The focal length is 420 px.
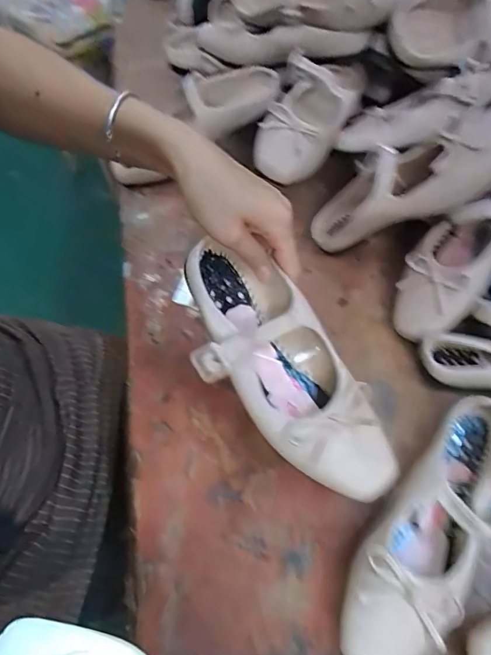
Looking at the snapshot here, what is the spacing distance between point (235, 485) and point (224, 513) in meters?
0.028

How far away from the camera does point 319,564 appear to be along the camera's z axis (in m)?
0.331

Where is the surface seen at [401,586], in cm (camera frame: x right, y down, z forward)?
(11.2, 18.6, 27.5)

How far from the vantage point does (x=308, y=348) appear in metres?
0.358

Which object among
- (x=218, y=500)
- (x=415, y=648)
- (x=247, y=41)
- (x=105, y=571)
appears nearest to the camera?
(x=415, y=648)

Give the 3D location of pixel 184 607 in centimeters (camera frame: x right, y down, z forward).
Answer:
(-4.9, 22.6, 32.3)

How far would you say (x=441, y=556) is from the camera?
1.086 feet

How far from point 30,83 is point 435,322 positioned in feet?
1.286

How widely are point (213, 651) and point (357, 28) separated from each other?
667 millimetres

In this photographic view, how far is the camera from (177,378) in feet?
1.437

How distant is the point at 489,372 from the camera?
1.226 ft

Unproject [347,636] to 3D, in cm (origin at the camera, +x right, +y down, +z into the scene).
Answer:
(7.2, 21.9, 27.2)

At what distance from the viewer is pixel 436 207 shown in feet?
1.303

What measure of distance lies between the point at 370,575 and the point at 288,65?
58.4cm

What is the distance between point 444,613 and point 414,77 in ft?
1.927

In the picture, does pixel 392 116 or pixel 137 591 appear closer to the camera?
pixel 137 591

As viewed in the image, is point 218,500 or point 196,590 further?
point 218,500

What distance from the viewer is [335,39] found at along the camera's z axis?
0.566 metres

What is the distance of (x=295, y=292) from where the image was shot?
0.336m

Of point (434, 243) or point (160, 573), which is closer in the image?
point (160, 573)

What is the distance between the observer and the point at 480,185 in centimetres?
37.2

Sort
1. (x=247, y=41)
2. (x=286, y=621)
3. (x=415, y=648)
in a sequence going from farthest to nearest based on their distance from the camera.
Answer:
1. (x=247, y=41)
2. (x=286, y=621)
3. (x=415, y=648)

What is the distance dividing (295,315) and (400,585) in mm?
212
